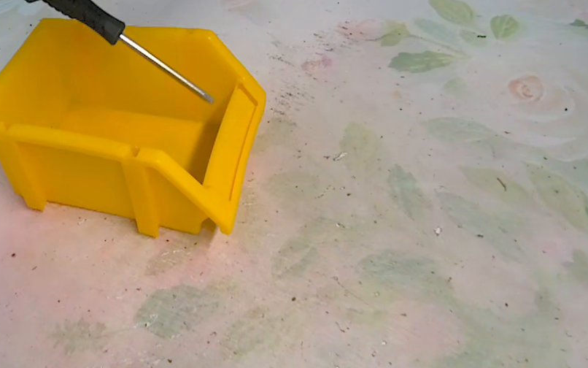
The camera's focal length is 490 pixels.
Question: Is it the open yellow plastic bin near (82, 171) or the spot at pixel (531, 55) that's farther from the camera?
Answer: the spot at pixel (531, 55)

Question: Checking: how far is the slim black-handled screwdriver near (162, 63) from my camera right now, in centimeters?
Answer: 32 cm

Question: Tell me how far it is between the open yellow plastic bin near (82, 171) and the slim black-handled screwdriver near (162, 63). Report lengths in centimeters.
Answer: 9 cm

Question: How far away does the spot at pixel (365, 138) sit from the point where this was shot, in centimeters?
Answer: 39 cm

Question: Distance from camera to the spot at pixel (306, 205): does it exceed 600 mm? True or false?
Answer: false

